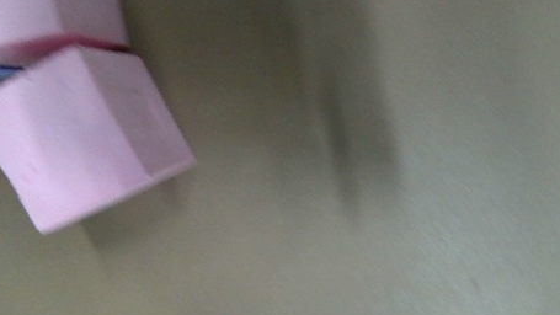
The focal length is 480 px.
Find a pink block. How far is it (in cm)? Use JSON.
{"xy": [81, 132], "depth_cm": 19.4}
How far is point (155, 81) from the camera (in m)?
0.25
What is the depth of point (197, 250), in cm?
26.8
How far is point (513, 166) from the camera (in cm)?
24.6
